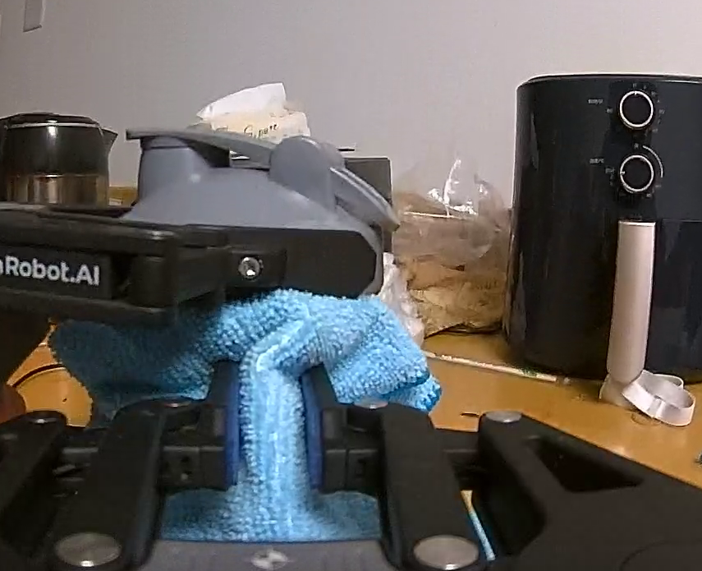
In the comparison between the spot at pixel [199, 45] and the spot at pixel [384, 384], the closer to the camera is the spot at pixel [384, 384].
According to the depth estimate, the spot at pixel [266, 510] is 0.115m from the camera.
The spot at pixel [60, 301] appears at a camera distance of 0.117m.
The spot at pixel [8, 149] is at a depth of 0.720m.
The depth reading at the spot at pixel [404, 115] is 1.071m.
